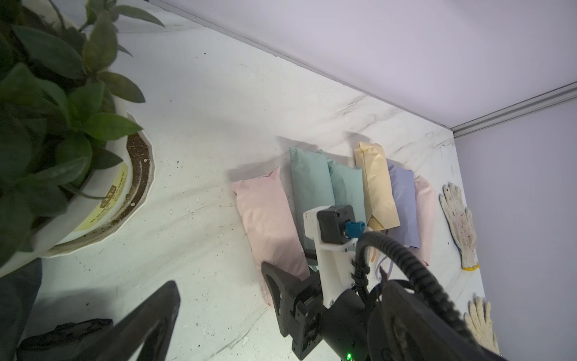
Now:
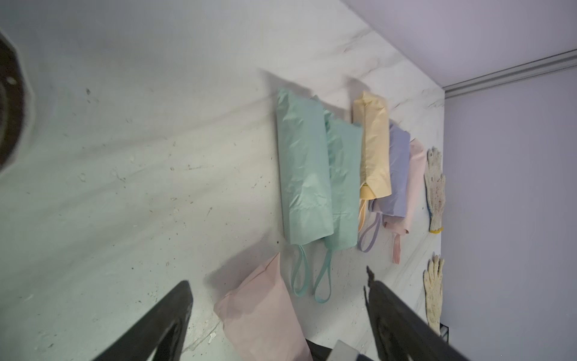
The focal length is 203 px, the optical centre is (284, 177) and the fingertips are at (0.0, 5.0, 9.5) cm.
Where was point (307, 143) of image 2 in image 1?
[314, 184]
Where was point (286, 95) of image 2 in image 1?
[296, 151]
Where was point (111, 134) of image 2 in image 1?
[187, 185]
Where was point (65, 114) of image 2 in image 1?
[166, 175]
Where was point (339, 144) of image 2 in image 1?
[341, 183]
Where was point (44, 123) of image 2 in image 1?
[156, 181]
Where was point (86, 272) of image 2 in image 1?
[168, 273]
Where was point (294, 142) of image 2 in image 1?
[303, 184]
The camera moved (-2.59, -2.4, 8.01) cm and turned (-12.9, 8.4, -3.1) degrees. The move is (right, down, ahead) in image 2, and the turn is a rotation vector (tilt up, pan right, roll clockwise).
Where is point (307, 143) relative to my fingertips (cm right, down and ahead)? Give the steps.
Match in image 1: (314, 184)
Lens distortion: small
With the camera's turn undone = (314, 184) rotated by (12.9, -8.4, 3.1) degrees = (285, 139)
Parallax in x = 285 - 307 = -22 px
Pixels from centre = 285 - 284 = 1 px
Depth = (focal length × move right - pixels from centre × move ahead) / parallax = (203 × (-2.59) - 1 × 8.01) / (-22) = (-525.77 - 8.01) / (-22) = -533.78 / (-22) = 24.3 cm
Right of the camera ≈ 2.8 cm
Down from the camera ≈ -3.9 cm
Offset = (right, down, depth) - fingertips = (2.8, -3.9, 24.3) - (0.0, 5.0, 9.5) = (2.8, -8.9, 14.8) cm
Between the fingers? no
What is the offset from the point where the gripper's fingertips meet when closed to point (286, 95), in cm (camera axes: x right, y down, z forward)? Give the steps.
Match in image 1: (296, 151)
Lens distortion: small
With the camera's turn undone = (296, 151) rotated by (12.9, -8.4, 3.1) degrees = (269, 102)
Parallax in x = 269 - 286 = -17 px
Pixels from centre = 269 - 284 = -15 px
Depth = (focal length × move right - pixels from centre × move ahead) / parallax = (203 × (-2.59) - (-15) × 8.01) / (-17) = (-525.77 - (-120.15)) / (-17) = -405.62 / (-17) = 23.9 cm
Right of the camera ≈ 0.2 cm
Down from the camera ≈ -9.1 cm
Offset = (right, down, depth) - fingertips = (0.2, -9.1, 23.9) - (0.0, 5.0, 9.5) = (0.2, -14.1, 14.4) cm
Between the fingers? no
